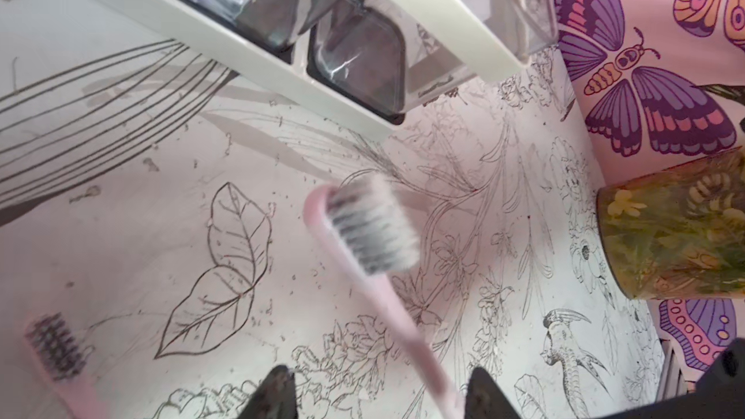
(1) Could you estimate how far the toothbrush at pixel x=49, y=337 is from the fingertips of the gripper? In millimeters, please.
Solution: 99 millimeters.
